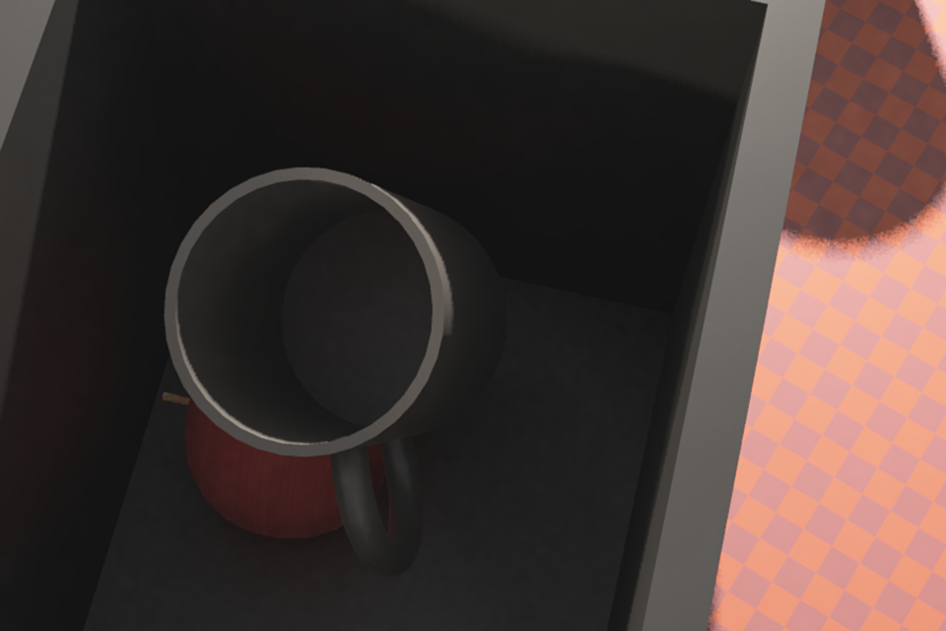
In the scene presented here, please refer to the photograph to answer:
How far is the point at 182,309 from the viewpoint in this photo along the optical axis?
465mm

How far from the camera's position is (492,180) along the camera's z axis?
579mm

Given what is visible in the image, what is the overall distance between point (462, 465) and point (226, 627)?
0.322 ft

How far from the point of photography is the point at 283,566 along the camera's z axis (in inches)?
24.20

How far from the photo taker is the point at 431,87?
0.528 metres

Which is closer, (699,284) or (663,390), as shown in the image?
(699,284)

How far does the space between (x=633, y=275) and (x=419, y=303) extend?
0.104 metres

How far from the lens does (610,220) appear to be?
0.586 metres

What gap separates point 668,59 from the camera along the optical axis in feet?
1.581

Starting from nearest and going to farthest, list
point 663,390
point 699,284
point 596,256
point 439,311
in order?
point 439,311
point 699,284
point 663,390
point 596,256

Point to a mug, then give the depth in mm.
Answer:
(336, 333), 553 mm

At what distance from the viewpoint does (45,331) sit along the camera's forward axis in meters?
0.495

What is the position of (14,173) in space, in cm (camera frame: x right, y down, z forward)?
(-11.3, -3.5, 44.3)

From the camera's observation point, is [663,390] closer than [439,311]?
No

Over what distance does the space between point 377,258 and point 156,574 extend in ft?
0.479

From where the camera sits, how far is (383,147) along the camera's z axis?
1.884ft

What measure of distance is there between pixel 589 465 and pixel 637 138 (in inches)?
5.70

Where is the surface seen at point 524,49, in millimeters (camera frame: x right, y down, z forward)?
(14, -73, 495)
